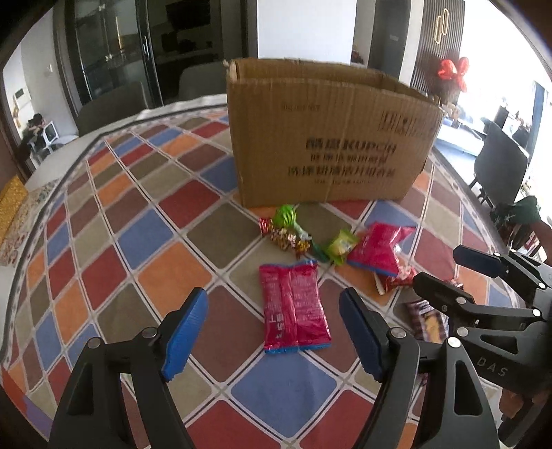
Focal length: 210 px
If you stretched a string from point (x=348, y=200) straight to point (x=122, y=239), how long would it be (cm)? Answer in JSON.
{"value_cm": 29.5}
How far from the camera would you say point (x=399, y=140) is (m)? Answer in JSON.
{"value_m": 0.175}
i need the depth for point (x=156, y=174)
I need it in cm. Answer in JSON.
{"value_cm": 29.8}
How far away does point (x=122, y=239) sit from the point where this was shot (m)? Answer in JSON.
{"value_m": 0.224}
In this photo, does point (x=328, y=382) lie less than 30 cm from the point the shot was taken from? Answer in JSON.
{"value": true}
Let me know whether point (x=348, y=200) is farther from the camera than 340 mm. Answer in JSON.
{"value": false}
